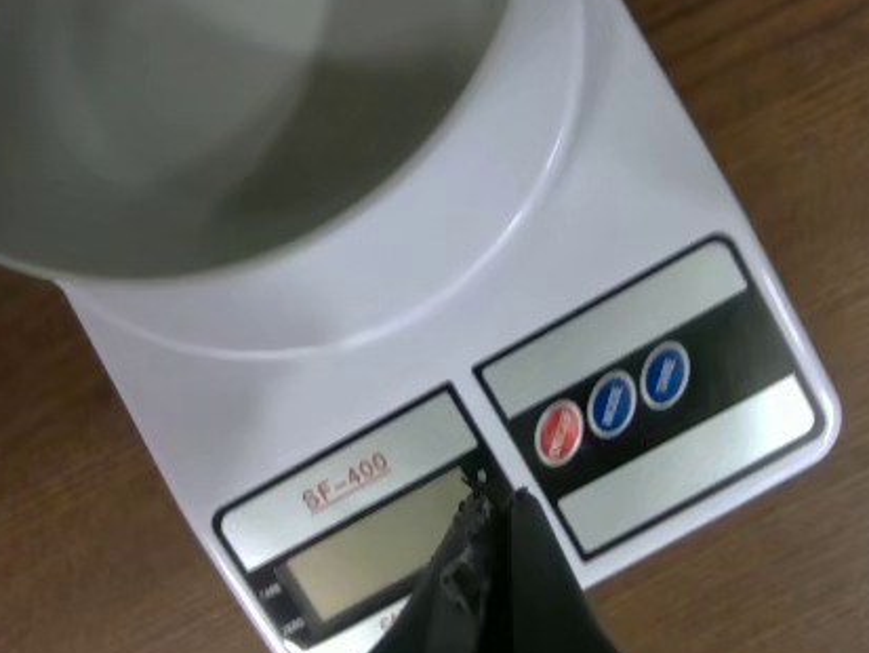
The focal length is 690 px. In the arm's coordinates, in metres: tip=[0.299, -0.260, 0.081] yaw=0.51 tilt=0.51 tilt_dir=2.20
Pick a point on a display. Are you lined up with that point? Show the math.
Display: pixel (367, 559)
Going straight down, the gripper lands at: (528, 442)
Gap right in the image ~ -0.039 m
Gap up in the image ~ -0.030 m
Image right, in the arm's axes = (cos(yaw), sin(yaw)) = (cos(0.51), sin(0.51)) = (0.873, 0.488)
Image up, in the arm's axes = (-sin(yaw), cos(yaw)) = (-0.488, 0.873)
Move = gap right * image right + gap up * image up = -0.039 * (0.873, 0.488) + (-0.030) * (-0.488, 0.873) = (-0.019, -0.045) m
New position = tip + move = (0.299, -0.260) + (-0.019, -0.045) = (0.280, -0.305) m
Length of the move = sqrt((-0.019)**2 + (-0.045)**2) = 0.049 m
Lined up (within 0.02 m)? 0.049 >= 0.02, so no
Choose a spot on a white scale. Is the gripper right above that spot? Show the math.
White scale: pixel (529, 331)
Going straight down, the gripper lands at: (528, 442)
Gap right in the image ~ 0.000 m
Gap up in the image ~ 0.026 m
Image right, in the arm's axes = (cos(yaw), sin(yaw)) = (cos(0.51), sin(0.51)) = (0.873, 0.488)
Image up, in the arm's axes = (-sin(yaw), cos(yaw)) = (-0.488, 0.873)
Move = gap right * image right + gap up * image up = 0.000 * (0.873, 0.488) + 0.026 * (-0.488, 0.873) = (-0.013, 0.023) m
New position = tip + move = (0.299, -0.260) + (-0.013, 0.023) = (0.286, -0.237) m
Length of the move = sqrt((-0.013)**2 + 0.023**2) = 0.026 m
Lined up (within 0.02 m)? 0.026 >= 0.02, so no
